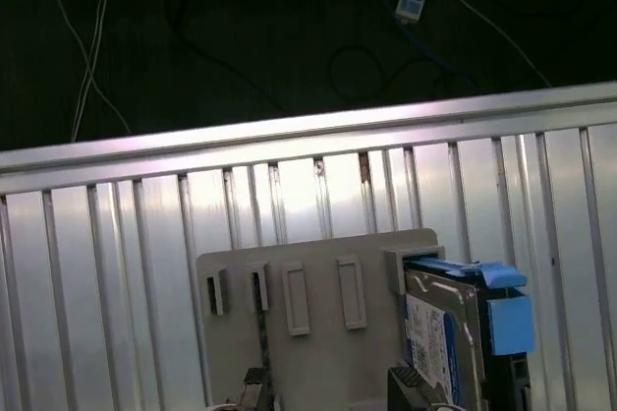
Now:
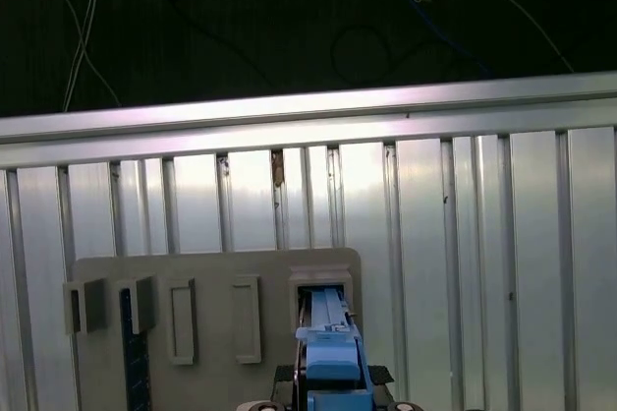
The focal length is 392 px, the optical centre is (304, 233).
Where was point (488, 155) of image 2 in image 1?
[529, 150]
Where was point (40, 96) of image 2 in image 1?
[49, 124]
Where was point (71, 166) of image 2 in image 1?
[189, 174]
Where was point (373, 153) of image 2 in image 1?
[440, 152]
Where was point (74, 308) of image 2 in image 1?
[209, 291]
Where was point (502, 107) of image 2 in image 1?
[537, 112]
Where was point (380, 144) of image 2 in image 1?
[445, 144]
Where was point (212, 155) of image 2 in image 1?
[310, 159]
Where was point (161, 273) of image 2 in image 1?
[273, 261]
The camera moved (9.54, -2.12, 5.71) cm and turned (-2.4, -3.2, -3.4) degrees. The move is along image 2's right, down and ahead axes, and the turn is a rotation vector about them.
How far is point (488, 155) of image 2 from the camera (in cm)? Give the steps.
Match in image 1: (529, 150)
Lens distortion: small
With the camera's turn undone = (529, 150) rotated by (2.4, 3.2, 3.4) degrees = (567, 144)
Disparity in x = 567 − 488 = 79 px
Pixels from centre = 567 − 304 = 263 px
Depth = (focal length × move right − pixels from centre × move ahead) ÷ disparity = (392 × 9.54 − 263 × 5.71) ÷ 79 = (3739.68 − 1501.73) ÷ 79 = 2237.95 ÷ 79 = 28.3 cm
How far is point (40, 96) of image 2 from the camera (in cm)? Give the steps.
Match in image 1: (49, 124)
Lens distortion: small
With the camera's turn undone = (49, 124) rotated by (2.4, 3.2, 3.4) degrees = (83, 96)
Disparity in x = 83 − 40 = 43 px
Pixels from centre = 83 − 304 = -221 px
Depth = (focal length × move right − pixels from centre × move ahead) ÷ disparity = (392 × 9.54 − (-221) × 5.71) ÷ 43 = (3739.68 − (-1261.91)) ÷ 43 = 5001.59 ÷ 43 = 116.3 cm
